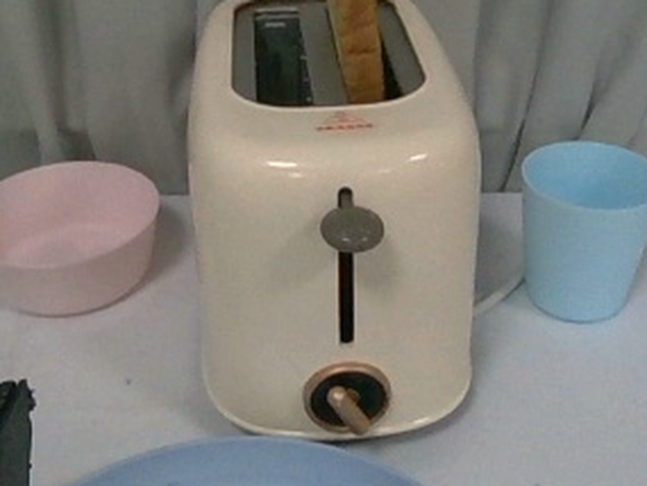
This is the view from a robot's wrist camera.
Check whether the distance from the camera to the surface at (589, 398) is below 90 cm. Write 1 for yes and 0 for no.
=> 1
Please tell me the depth of the surface at (636, 178) as seen from the camera. Report lengths in centimetres. Digits only.
=> 51.3
Depth estimate for the surface at (634, 307), please. Report lengths in centimetres. Digits only.
=> 53.8
How distant is the surface at (305, 366) from the surface at (589, 398) in centimetres? Digits only.
=> 16.4
Of the surface at (305, 366) and the surface at (561, 248), which one is farther from the camera?
=> surface at (561, 248)
Please give distance of the surface at (441, 421) from the surface at (502, 378). Report lengths in centimetres. Digits only.
=> 4.8
